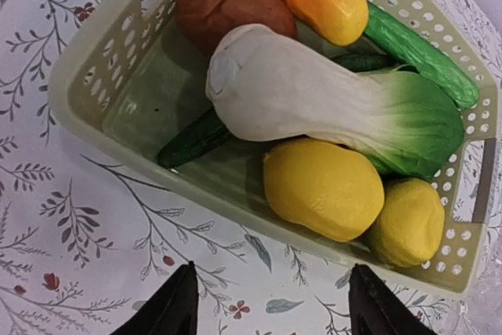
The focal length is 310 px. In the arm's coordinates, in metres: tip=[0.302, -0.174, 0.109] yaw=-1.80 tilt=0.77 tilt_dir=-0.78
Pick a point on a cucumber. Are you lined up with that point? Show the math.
Cucumber: pixel (388, 33)
Where the gripper would land if it went straight down: (200, 232)
Offset right in the image ≈ 0.134 m
Offset up in the image ≈ 0.151 m
Image right, in the arm's axes = (cos(yaw), sin(yaw)) = (cos(-1.80), sin(-1.80)) = (-0.227, -0.974)
Image up, in the arm's axes = (-sin(yaw), cos(yaw)) = (0.974, -0.227)
Move = offset right * image right + offset up * image up = 0.134 * (-0.227, -0.974) + 0.151 * (0.974, -0.227) = (0.117, -0.165) m
New position = tip + move = (0.302, -0.174) + (0.117, -0.165) = (0.419, -0.339) m
Distance to move = sqrt(0.117^2 + (-0.165)^2) = 0.202 m
Lined up (within 0.02 m)? 0.202 >= 0.02, so no
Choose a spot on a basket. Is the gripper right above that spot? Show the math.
Basket: pixel (121, 80)
Where the gripper would land if it went straight down: (200, 232)
Offset right in the image ≈ -0.056 m
Offset up in the image ≈ 0.092 m
Image right, in the arm's axes = (cos(yaw), sin(yaw)) = (cos(-1.80), sin(-1.80)) = (-0.227, -0.974)
Image up, in the arm's axes = (-sin(yaw), cos(yaw)) = (0.974, -0.227)
Move = offset right * image right + offset up * image up = -0.056 * (-0.227, -0.974) + 0.092 * (0.974, -0.227) = (0.102, 0.034) m
New position = tip + move = (0.302, -0.174) + (0.102, 0.034) = (0.404, -0.140) m
Distance to move = sqrt(0.102^2 + 0.034^2) = 0.108 m
Lined up (within 0.02 m)? 0.108 >= 0.02, so no
